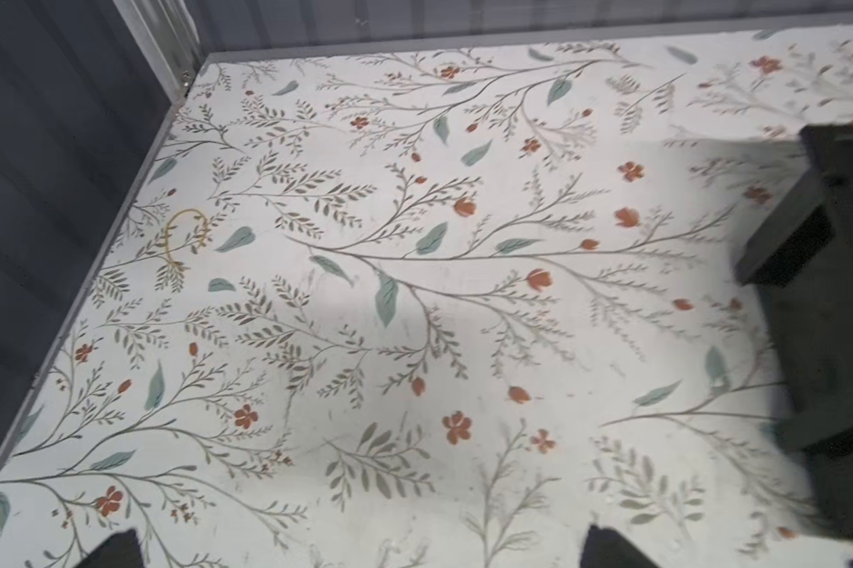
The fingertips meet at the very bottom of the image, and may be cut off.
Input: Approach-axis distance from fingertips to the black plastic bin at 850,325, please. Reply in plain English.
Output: Projected onto the approach axis, the distance from the fingertips to the black plastic bin at 850,325 comes to 0.099 metres.
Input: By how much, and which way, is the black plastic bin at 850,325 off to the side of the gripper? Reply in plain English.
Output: Taken left-right from the claw, the black plastic bin at 850,325 is located 0.202 metres right.
